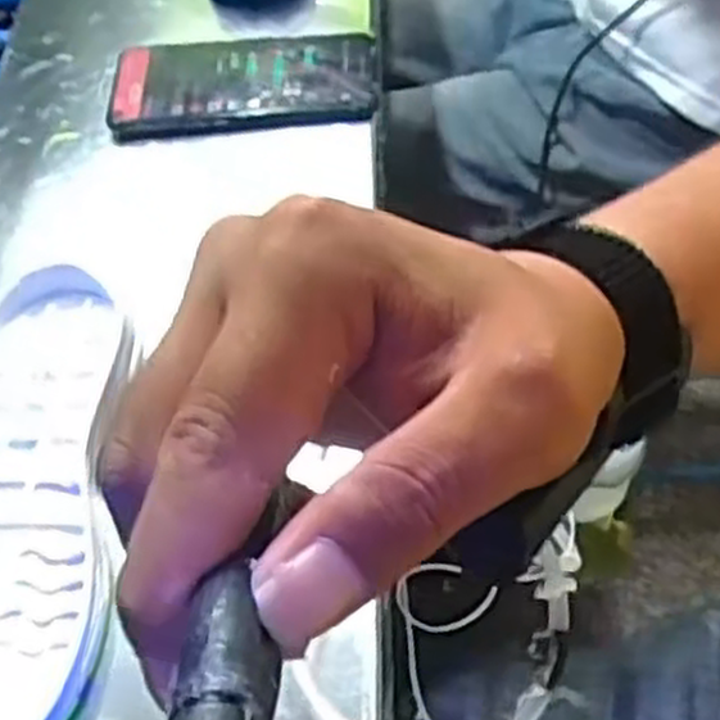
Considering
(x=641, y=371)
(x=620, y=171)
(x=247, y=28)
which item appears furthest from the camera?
(x=620, y=171)

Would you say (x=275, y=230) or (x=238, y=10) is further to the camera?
(x=238, y=10)

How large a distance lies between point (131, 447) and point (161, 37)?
1.696ft

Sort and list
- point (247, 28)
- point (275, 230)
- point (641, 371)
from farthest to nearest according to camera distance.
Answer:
point (247, 28) > point (641, 371) > point (275, 230)

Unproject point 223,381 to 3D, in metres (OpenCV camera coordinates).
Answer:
(-0.024, 0.004, 0.185)

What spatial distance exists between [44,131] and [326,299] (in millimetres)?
486

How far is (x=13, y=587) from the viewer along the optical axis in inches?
17.00

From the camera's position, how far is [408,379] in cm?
19.9

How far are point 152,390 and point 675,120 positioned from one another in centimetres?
61.4

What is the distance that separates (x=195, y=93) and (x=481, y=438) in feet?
1.561

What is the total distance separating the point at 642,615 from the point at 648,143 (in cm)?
60.4

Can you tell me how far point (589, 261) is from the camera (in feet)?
0.828

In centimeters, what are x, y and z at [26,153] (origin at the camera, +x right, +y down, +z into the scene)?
(-19.4, -12.1, 61.6)

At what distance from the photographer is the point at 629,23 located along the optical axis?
2.352 feet

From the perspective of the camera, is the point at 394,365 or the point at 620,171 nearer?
the point at 394,365

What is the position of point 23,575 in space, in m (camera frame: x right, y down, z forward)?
(-0.140, 0.090, 0.434)

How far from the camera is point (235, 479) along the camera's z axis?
0.590 feet

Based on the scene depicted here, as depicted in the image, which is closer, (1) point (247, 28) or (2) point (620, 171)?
(1) point (247, 28)

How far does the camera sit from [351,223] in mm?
198

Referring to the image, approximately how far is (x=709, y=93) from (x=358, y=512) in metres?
0.599

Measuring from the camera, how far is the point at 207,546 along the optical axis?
17.6 centimetres

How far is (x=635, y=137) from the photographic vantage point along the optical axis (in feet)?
2.434

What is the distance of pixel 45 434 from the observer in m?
0.475
